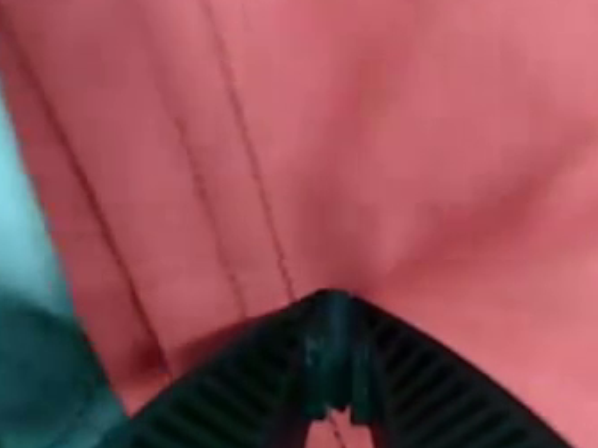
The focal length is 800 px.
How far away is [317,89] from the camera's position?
0.114 m

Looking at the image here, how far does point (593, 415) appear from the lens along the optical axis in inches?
5.44

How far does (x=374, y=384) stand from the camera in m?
0.109

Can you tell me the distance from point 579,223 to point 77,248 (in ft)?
0.250

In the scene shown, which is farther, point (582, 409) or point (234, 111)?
point (582, 409)

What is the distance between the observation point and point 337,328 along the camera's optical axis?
12.0 centimetres

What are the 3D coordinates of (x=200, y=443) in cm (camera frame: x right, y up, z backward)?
(-1.1, -2.6, -9.7)

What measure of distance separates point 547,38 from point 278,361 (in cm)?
5.8

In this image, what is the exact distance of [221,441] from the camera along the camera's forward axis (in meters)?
0.098

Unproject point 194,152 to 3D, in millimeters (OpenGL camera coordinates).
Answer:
(-15, 10, -116)

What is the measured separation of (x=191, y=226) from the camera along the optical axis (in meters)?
0.121

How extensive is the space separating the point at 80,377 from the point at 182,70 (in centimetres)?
5.2

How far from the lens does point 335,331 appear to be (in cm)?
12.0

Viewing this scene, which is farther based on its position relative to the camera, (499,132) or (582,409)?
(582,409)

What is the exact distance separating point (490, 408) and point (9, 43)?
76mm

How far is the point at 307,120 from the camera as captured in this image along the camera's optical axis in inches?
4.56

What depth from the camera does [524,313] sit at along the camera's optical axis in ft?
0.426

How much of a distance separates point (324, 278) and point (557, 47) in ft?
0.163

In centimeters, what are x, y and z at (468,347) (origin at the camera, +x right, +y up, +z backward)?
(2.8, -2.1, -13.2)

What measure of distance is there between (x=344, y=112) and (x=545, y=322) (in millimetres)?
49
